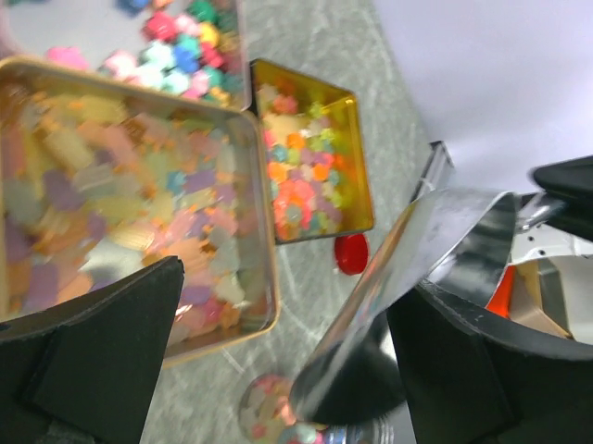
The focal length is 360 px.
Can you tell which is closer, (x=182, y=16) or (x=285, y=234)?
(x=182, y=16)

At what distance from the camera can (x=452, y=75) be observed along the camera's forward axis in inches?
27.18

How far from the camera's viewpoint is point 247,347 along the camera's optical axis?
1.121ft

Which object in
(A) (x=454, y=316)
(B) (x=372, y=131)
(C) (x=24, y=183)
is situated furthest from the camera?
(B) (x=372, y=131)

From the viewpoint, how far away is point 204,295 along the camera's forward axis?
29.9 cm

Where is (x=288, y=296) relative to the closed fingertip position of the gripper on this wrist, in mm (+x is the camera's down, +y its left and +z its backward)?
(60, 1, -240)

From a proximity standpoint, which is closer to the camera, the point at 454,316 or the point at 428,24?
the point at 454,316

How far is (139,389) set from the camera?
111 mm

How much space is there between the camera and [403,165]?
639mm

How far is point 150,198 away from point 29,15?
14.1 cm

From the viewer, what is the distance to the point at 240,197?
1.053 ft

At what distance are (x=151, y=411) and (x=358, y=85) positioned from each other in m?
0.499

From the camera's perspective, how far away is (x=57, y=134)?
227mm

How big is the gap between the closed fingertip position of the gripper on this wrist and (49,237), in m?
0.163

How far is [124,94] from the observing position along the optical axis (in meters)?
0.243

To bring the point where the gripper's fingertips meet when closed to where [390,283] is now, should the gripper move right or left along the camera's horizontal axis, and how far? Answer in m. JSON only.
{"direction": "right", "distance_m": 0.036}

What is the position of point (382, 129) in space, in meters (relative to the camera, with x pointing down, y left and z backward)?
(-0.156, -0.143, -0.598)

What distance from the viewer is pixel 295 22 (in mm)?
457

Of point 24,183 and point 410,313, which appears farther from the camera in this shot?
point 24,183

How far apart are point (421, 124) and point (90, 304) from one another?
0.736m

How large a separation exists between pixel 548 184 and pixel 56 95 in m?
0.276

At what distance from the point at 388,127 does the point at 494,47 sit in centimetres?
23.9

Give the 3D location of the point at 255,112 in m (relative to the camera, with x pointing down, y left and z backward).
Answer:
(-0.098, 0.035, -0.316)

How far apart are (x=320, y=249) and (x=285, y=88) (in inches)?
7.45

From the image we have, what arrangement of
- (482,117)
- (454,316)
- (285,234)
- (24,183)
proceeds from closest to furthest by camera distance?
(454,316) → (24,183) → (285,234) → (482,117)

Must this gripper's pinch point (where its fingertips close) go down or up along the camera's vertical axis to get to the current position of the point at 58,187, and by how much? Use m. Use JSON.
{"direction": "up", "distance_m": 0.041}

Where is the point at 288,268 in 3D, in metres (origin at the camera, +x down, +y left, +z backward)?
(0.048, 0.007, -0.394)
